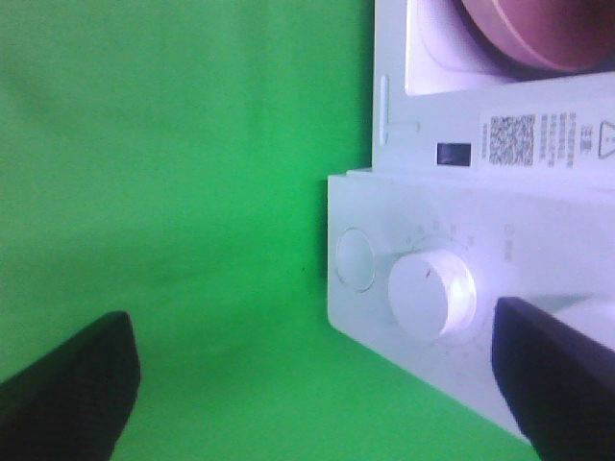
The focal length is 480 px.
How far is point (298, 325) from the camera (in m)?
0.31
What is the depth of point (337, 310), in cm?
27.6
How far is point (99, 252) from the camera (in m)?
0.23
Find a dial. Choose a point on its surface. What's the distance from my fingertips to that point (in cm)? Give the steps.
Where the fingertips would meet: pixel (308, 337), depth ≈ 12.0 cm
Dial: pixel (431, 295), depth ≈ 19.6 cm
Forward = object depth - fingertip depth = 19.6 - 12.0 = 7.6 cm
Right of the fingertips ≈ 5.0 cm
Down from the fingertips ≈ 0.3 cm
Total distance = sqrt(forward^2 + right^2 + down^2) = sqrt(7.6^2 + 5.0^2 + 0.3^2) = 9.1 cm
